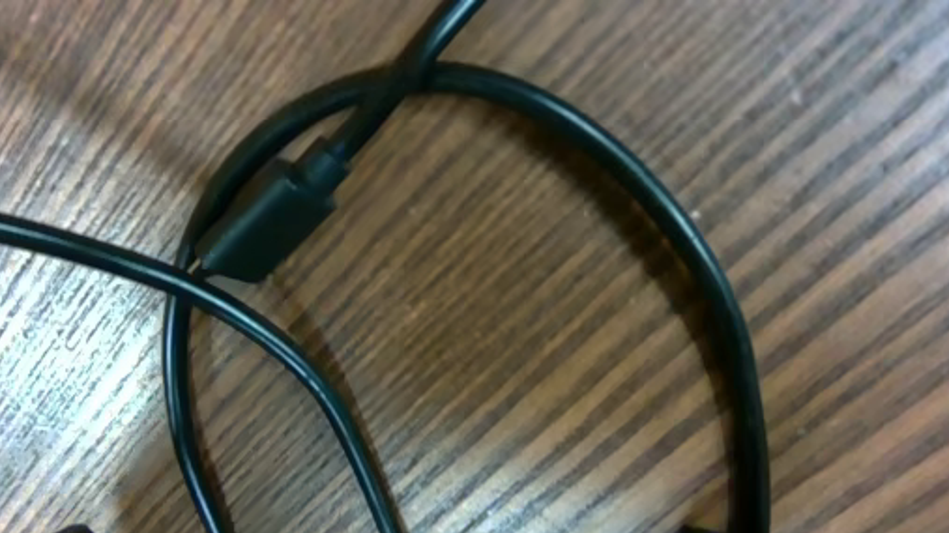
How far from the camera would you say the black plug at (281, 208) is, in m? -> Somewhere near 0.075 m.
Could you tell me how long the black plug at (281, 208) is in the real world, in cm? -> Maybe 2.2 cm.
